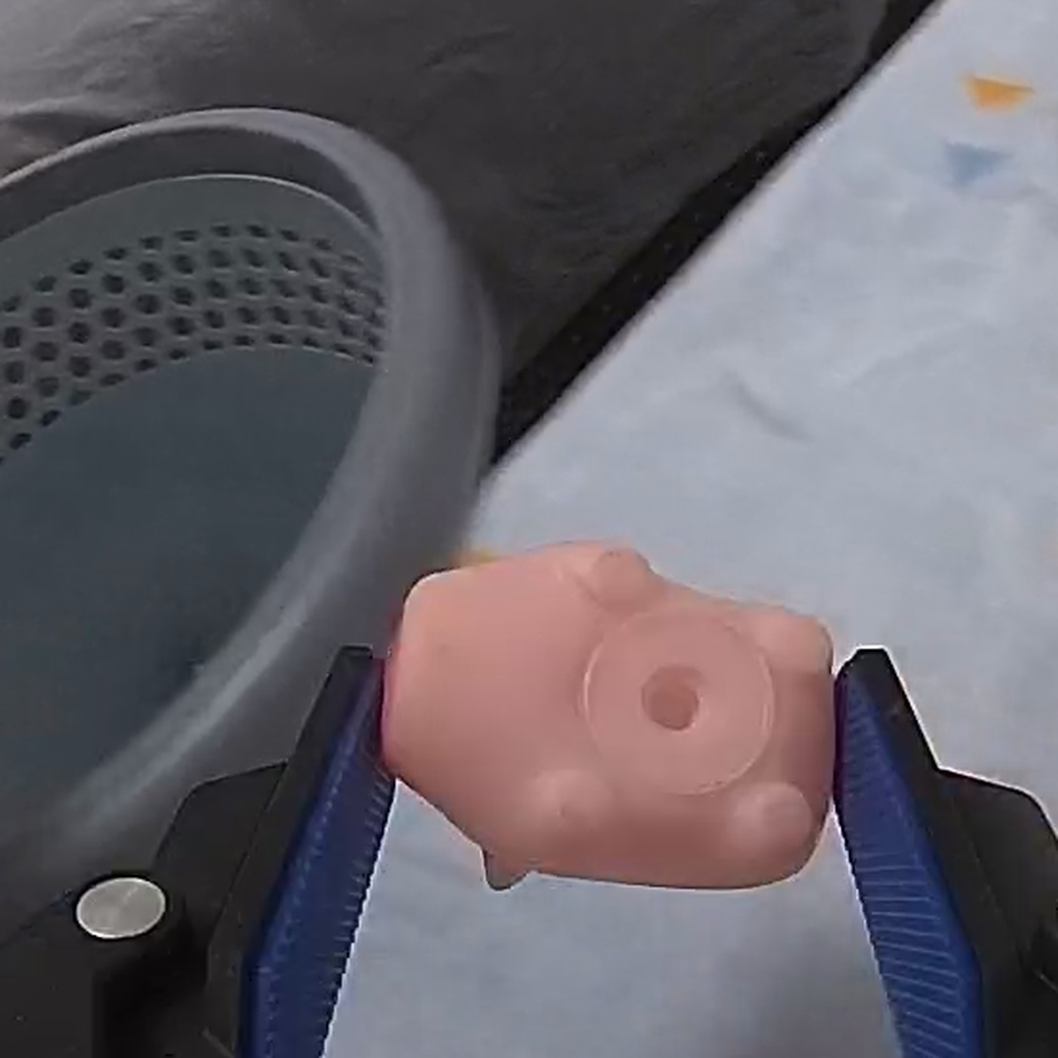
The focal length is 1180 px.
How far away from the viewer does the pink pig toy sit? approx. 4.1 inches
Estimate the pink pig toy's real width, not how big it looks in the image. approx. 1.7 inches
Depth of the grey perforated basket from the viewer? approx. 16.4 inches
